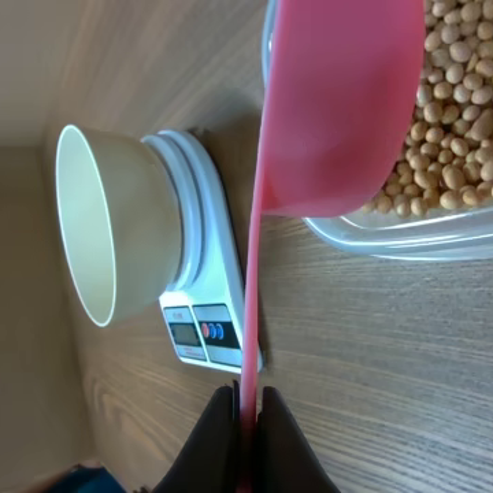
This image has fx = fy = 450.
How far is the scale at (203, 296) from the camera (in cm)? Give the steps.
Real size ≈ 21.0 cm
Edge pixels: (183, 132), (209, 366)
Size in the image = √((209 − 183)² + (366 − 132)²) = 235 px
Distance from the camera = focal length × real size / size in the image = 450 × 21.0 / 235 = 40.2 cm
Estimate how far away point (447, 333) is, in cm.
21.2
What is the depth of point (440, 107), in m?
0.163
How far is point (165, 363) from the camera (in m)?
0.553
